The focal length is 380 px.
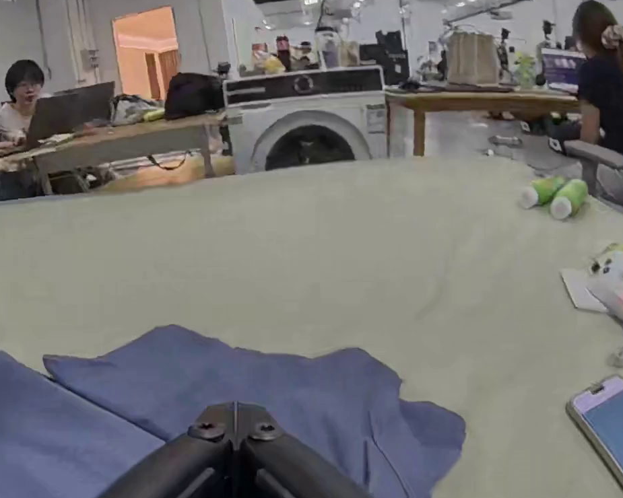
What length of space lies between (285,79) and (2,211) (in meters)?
1.08

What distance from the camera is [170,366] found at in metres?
0.33

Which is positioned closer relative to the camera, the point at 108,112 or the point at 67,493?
the point at 67,493

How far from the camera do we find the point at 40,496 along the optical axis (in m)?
0.19

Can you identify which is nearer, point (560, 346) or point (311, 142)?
point (560, 346)

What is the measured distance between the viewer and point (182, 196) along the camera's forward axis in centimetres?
92.9

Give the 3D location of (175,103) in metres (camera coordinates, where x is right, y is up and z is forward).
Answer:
(-0.474, 0.529, 1.247)

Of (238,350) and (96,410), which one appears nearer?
(96,410)

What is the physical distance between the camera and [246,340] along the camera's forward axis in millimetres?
380

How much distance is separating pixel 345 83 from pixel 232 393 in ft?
4.02

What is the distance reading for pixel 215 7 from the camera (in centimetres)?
516.1

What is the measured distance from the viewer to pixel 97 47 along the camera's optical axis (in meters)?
5.07

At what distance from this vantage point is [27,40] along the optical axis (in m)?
4.22

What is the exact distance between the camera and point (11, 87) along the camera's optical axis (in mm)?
1360

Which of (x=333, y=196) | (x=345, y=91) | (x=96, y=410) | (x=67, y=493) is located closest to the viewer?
(x=67, y=493)

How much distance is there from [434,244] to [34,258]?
702 mm

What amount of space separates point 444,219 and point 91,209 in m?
0.84

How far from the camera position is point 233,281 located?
0.49 metres

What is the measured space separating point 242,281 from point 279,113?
97.8cm

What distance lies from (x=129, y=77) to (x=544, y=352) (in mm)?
6882

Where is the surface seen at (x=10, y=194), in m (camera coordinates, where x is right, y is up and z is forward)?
(-1.191, 0.220, 1.191)

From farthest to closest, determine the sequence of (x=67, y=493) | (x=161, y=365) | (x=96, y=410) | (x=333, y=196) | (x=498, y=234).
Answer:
(x=333, y=196), (x=498, y=234), (x=161, y=365), (x=96, y=410), (x=67, y=493)

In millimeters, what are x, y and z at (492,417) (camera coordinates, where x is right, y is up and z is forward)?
(150, -132, 272)
